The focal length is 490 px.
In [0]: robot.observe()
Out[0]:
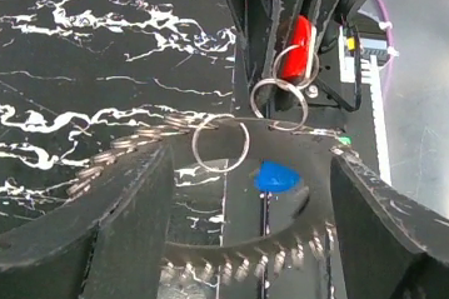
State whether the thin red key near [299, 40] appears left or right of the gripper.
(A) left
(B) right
B
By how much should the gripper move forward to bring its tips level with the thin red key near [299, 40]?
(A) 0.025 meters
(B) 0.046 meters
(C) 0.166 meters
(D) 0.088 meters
B
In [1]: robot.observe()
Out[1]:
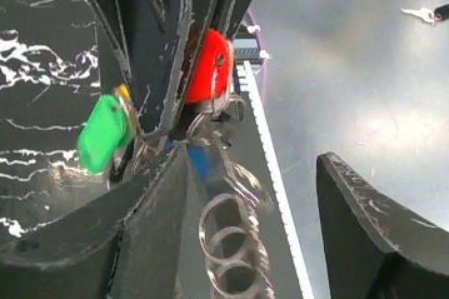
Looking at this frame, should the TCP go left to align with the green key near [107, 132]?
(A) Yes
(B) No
A
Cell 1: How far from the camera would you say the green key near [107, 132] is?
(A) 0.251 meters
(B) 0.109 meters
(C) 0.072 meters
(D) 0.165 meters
D
